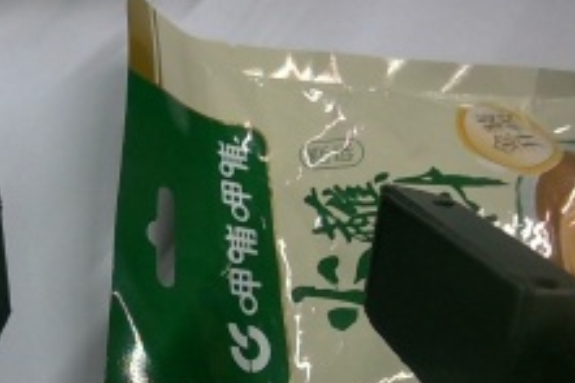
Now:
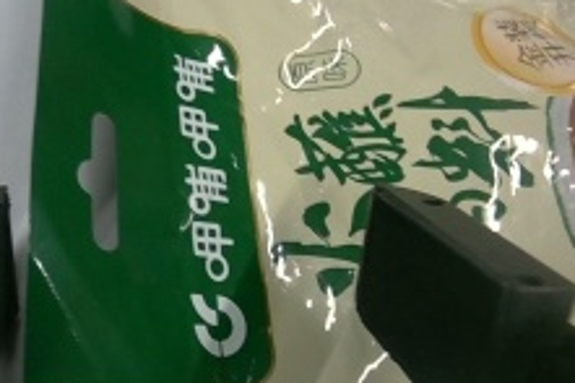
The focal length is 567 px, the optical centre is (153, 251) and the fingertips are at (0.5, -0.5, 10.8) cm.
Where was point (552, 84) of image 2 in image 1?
[521, 166]
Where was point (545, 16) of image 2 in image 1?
[519, 111]
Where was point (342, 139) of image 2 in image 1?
[349, 207]
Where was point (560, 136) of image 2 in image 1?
[527, 208]
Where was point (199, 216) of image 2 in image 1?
[235, 265]
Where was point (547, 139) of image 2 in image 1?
[516, 210]
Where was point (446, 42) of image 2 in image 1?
[434, 132]
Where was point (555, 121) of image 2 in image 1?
[523, 195]
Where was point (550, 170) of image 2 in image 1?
[518, 235]
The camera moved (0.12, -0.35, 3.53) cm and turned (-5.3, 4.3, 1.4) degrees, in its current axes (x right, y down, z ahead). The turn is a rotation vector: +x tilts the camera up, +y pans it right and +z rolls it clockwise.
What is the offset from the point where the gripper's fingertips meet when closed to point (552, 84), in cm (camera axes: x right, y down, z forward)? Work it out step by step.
In image 1: (521, 166)
Lens distortion: small
Corrected for the turn = (521, 166) rotated by (5.3, -4.3, -1.4) degrees = (467, 108)
Shift in x = 467 − 552 = -85 px
Pixels from centre = 467 − 153 = 314 px
Depth = (focal length × move right − pixels from centre × move ahead) ÷ shift = (567 × 0.12 − 314 × 3.53) ÷ (-85) = (68.04 − 1108.42) ÷ (-85) = -1040.38 ÷ (-85) = 12.2 cm
Right of the camera = (x − centre x) × depth ÷ focal length = (552 − 153) × 12.2 ÷ 567 = 8.6 cm
Down from the camera = (y − centre y) × depth ÷ focal length = (84 − 251) × 12.2 ÷ 567 = -3.6 cm
From the fingertips = (right, down, depth) − fingertips = (8.6, -3.6, 12.2) − (0.5, -0.5, 10.8) = (8.1, -3.1, 1.4) cm
Between the fingers? no
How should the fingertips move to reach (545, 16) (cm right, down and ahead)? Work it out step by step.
In image 1: (519, 111)
Lens distortion: small
Corrected for the turn = (519, 111) rotated by (5.3, -4.3, -1.4) degrees = (466, 53)
Shift in x = 466 − 545 = -79 px
Pixels from centre = 466 − 153 = 313 px
Depth = (focal length × move right − pixels from centre × move ahead) ÷ shift = (567 × 0.12 − 313 × 3.53) ÷ (-79) = (68.04 − 1104.89) ÷ (-79) = -1036.85 ÷ (-79) = 13.1 cm
Right of the camera = (x − centre x) × depth ÷ focal length = (545 − 153) × 13.1 ÷ 567 = 9.1 cm
Down from the camera = (y − centre y) × depth ÷ focal length = (16 − 251) × 13.1 ÷ 567 = -5.4 cm
From the fingertips = (right, down, depth) − fingertips = (9.1, -5.4, 13.1) − (0.5, -0.5, 10.8) = (8.6, -4.9, 2.3) cm
Between the fingers? no
